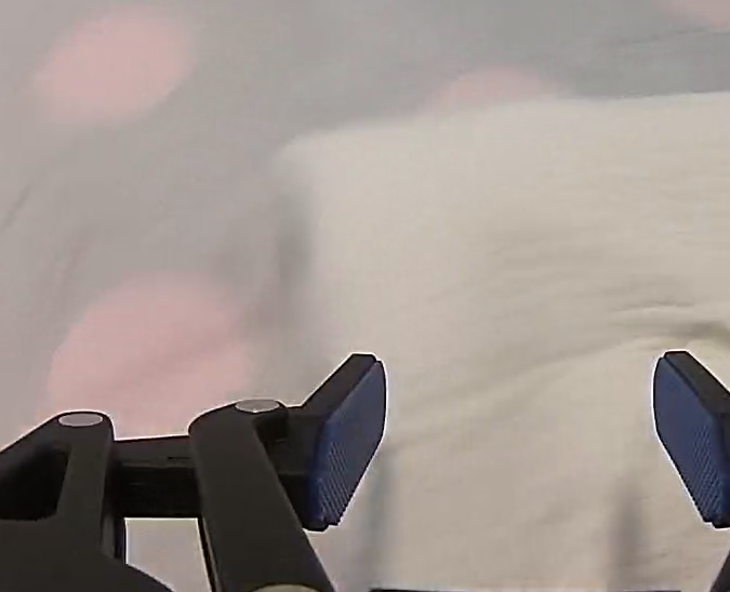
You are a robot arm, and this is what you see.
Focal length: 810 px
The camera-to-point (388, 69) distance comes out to 34.3 cm.
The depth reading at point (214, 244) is 28.6 cm.
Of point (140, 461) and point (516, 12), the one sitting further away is point (516, 12).
